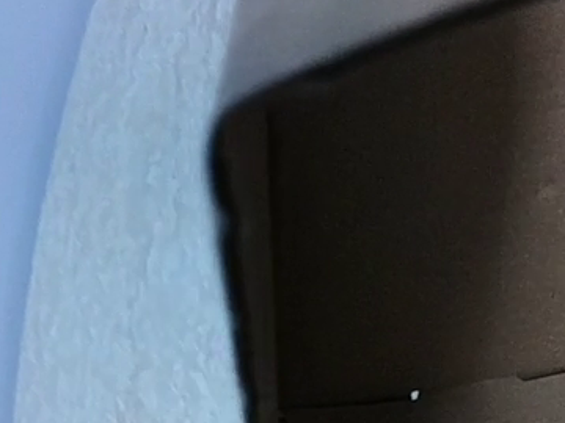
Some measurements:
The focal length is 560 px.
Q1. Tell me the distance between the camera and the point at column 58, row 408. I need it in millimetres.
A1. Approx. 415 millimeters.

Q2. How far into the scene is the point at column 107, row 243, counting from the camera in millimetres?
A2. Approx. 393 millimeters.

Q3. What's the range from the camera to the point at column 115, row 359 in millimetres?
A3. Approx. 359 millimeters.

